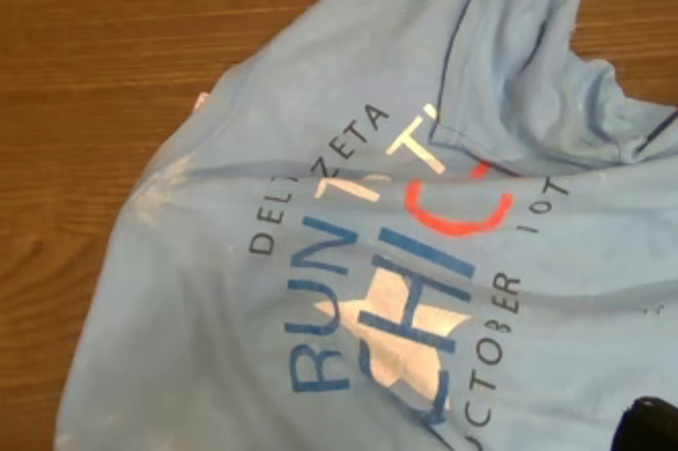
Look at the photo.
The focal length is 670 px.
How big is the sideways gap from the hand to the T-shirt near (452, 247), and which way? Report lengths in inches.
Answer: Approximately 3.1 inches to the right.
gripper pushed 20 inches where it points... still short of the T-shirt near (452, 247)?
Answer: No.
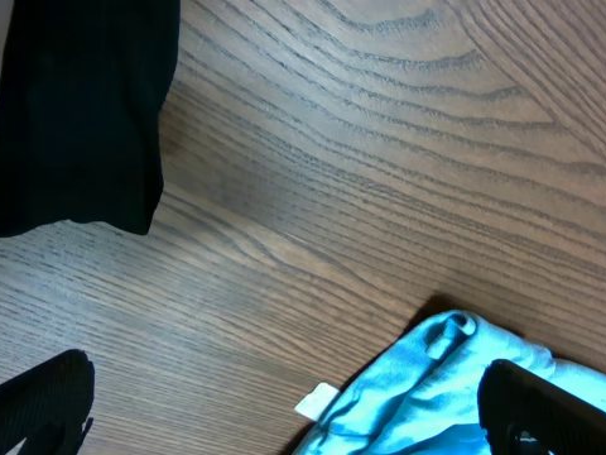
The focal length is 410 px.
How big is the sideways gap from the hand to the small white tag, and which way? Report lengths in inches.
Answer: Approximately 0.7 inches to the right.
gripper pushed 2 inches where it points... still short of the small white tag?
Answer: Yes.
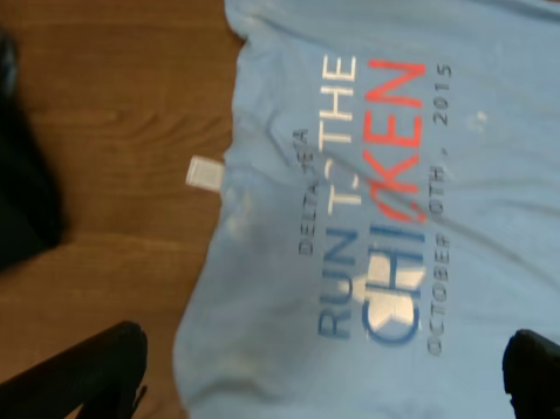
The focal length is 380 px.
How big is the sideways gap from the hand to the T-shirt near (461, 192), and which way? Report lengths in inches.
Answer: Approximately 5.2 inches to the right.
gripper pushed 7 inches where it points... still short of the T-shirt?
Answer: Yes.
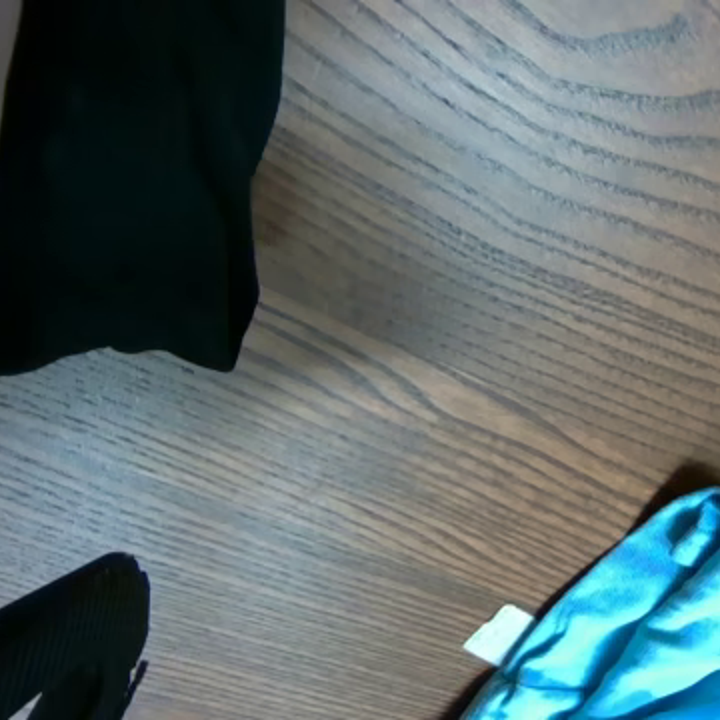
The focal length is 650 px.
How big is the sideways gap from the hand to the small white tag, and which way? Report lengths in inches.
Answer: Approximately 0.5 inches to the right.
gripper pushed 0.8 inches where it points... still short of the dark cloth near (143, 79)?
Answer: Yes.
